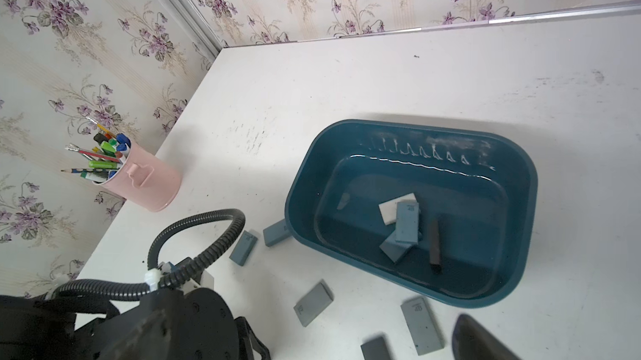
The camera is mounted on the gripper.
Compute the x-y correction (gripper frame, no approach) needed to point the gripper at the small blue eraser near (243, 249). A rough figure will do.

You'd move 0.09 metres to the left and 0.20 metres down.

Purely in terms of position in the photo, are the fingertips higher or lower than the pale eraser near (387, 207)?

In the photo, the fingertips appear lower than the pale eraser near (387, 207).

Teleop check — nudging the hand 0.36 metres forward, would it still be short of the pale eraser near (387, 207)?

No.

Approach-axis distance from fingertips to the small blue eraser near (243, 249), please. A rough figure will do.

Looks like 0.27 metres.

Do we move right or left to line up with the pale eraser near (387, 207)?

Pretty sure it's right.

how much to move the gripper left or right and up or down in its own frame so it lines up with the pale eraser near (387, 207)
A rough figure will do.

The in-plane displacement from the gripper axis to the pale eraser near (387, 207) amounts to 0.10 metres to the right and 0.11 metres down.

